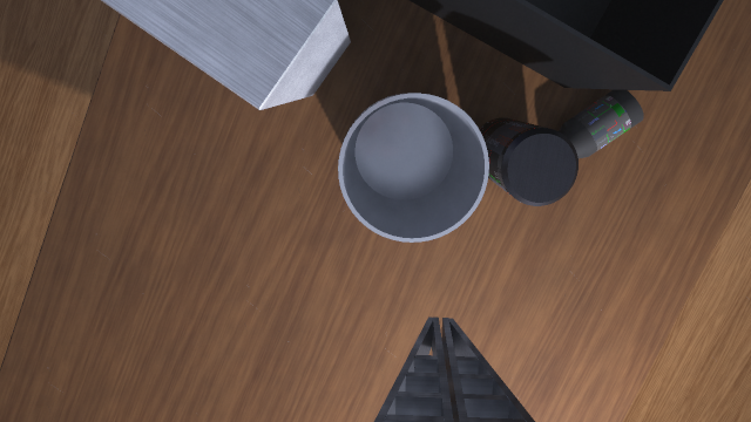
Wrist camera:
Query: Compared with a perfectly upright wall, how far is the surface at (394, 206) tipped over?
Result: 8°
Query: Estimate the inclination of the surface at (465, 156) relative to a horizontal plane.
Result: 84°
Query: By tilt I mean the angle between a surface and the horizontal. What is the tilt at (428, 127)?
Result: 0°
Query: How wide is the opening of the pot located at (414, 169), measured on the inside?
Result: 11.9 cm
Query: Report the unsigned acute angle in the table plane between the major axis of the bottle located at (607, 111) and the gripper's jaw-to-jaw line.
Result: 36°
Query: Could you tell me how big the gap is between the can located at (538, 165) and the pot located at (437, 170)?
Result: 0.7 cm
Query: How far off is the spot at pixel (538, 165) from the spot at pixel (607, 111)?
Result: 13.5 cm
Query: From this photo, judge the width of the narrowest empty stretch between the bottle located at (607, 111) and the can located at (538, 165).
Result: 0.8 cm
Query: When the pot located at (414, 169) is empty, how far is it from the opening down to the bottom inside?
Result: 10.2 cm
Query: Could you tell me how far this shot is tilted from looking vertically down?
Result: 15°
